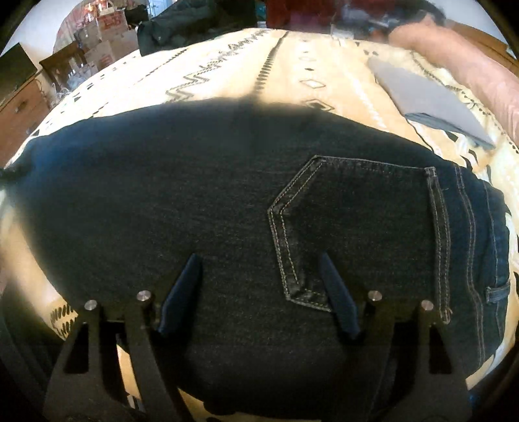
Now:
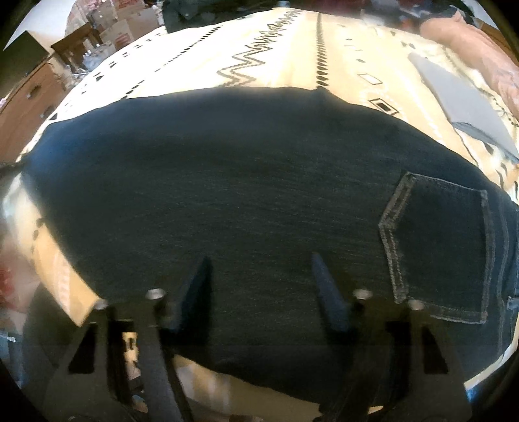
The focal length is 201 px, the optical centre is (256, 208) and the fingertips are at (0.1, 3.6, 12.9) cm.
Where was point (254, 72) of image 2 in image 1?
[195, 89]
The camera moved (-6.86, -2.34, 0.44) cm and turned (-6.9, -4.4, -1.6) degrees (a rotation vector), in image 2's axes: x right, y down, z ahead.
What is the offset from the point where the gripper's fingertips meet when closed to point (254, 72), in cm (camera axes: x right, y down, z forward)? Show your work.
Same point in image 1: (195, 89)
Lens distortion: too large to triangulate
Depth by eye ≈ 25.1 cm
Right of the camera ≈ -0.4 cm
Down from the camera ≈ -20.4 cm
Offset = (right, down, depth) - fingertips = (-0.4, -20.4, 25.1) - (0.1, 3.6, 12.9) = (-0.5, -24.0, 12.2) cm
If I closed now, would that point be between the fingertips? no
